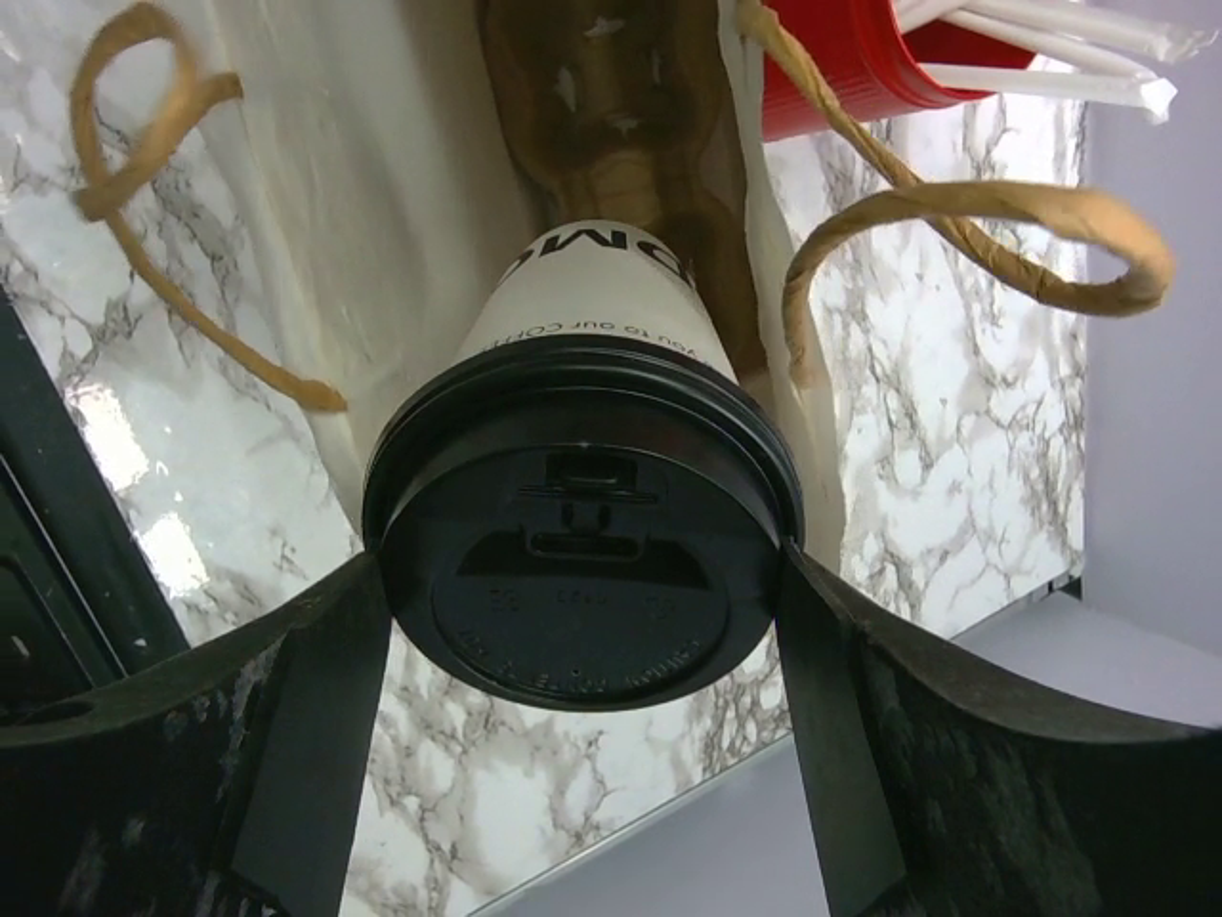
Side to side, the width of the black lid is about 3.3in.
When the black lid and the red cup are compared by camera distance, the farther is the red cup.
